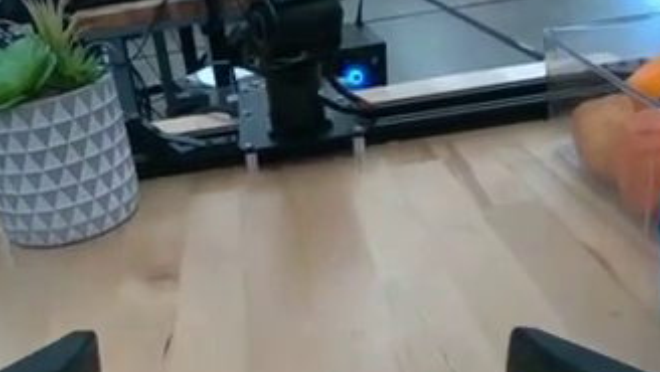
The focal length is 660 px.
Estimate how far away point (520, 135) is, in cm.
61.7
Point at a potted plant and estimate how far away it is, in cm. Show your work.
Pixel: (33, 95)
Endpoints: (10, 42), (91, 235)
Size in the image = sqrt((91 - 10)^2 + (235 - 42)^2) = 209 px
True size: about 16.9 cm
Distance = focal length * true size / size in the image = 660 * 16.9 / 209 = 53.4 cm
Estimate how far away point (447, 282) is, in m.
0.43
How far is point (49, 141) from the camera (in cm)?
51.7
